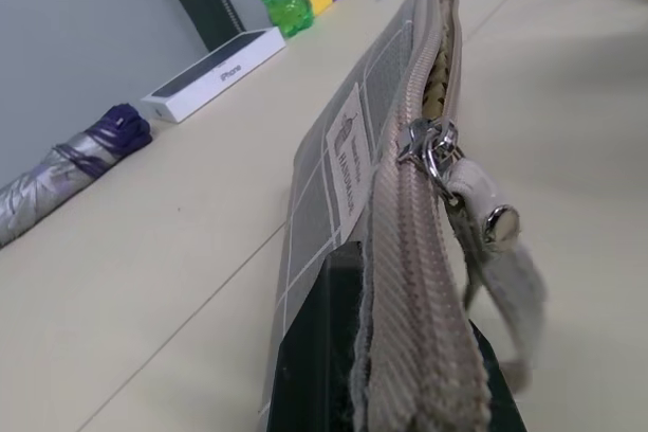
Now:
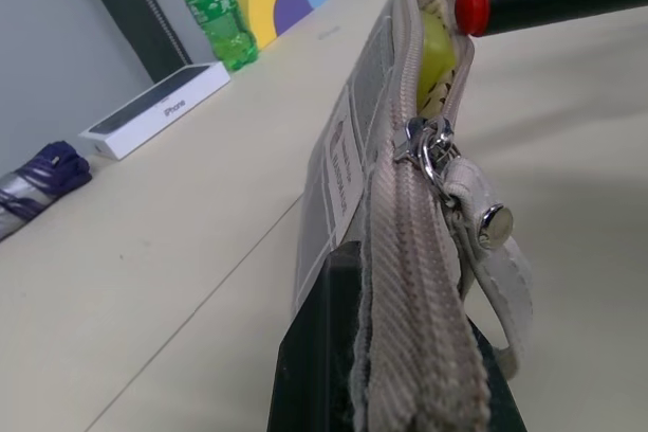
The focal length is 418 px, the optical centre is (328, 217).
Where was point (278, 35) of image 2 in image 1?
[334, 0]
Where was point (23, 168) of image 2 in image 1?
[91, 129]
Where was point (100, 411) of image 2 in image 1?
[164, 348]
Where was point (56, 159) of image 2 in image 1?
[120, 120]
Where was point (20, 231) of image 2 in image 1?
[88, 188]
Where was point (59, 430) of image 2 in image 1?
[128, 362]
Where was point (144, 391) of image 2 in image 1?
[203, 332]
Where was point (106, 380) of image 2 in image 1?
[168, 321]
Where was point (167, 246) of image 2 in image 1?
[224, 202]
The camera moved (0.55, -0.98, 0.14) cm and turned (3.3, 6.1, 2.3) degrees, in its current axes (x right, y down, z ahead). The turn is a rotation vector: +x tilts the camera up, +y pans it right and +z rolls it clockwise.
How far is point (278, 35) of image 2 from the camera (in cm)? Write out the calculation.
In image 1: (334, 0)
Lens distortion: small
Without the rotation = (334, 0) rotated by (-3.3, -6.1, -2.3) degrees = (282, 30)
Shift in y = 30 − 35 = -5 px, too small to triangulate
Estimated depth ≈ 63.9 cm
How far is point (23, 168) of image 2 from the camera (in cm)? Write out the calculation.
In image 1: (91, 129)
Lens distortion: small
Without the rotation = (91, 129) rotated by (-3.3, -6.1, -2.3) degrees = (28, 160)
Shift in y = 160 − 168 = -8 px, too small to triangulate
Estimated depth ≈ 42.7 cm
